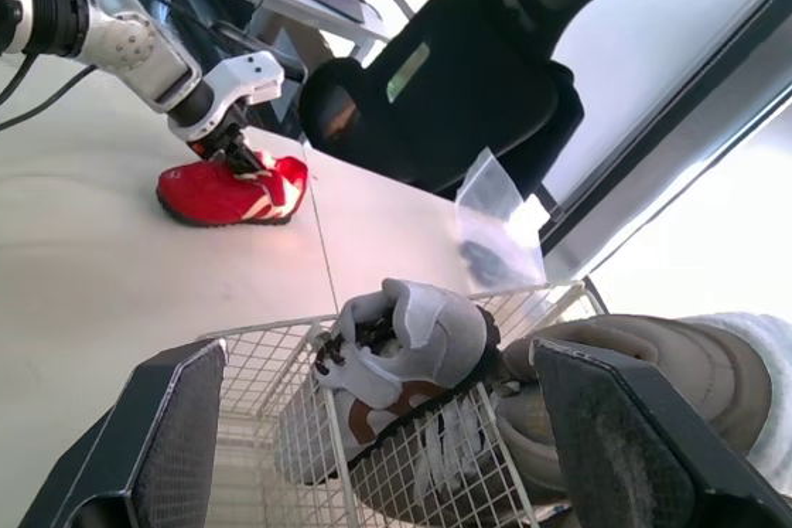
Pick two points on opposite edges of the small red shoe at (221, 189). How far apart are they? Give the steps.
True span ≈ 15.2 cm
Edge pixels: (157, 191), (306, 188)
Span in the image = √((306 − 157)² + (191 − 188)²) = 149 px
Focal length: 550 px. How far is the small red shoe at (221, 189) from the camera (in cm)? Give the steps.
Distance = focal length × true span ÷ span in the image = 550 × 15.2 ÷ 149 = 56.1 cm
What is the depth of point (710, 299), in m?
0.918
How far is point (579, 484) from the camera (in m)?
0.085
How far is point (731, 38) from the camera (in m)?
0.937
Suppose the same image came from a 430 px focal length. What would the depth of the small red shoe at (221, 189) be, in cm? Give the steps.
Distance = focal length × true span ÷ span in the image = 430 × 15.2 ÷ 149 = 43.9 cm
